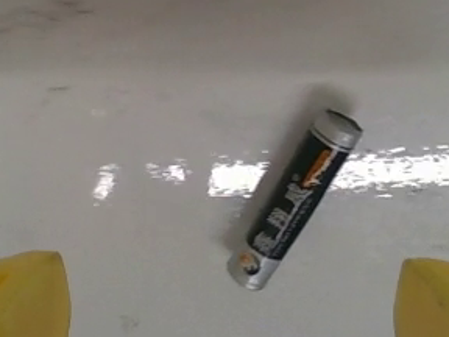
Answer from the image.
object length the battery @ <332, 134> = 43 millimeters
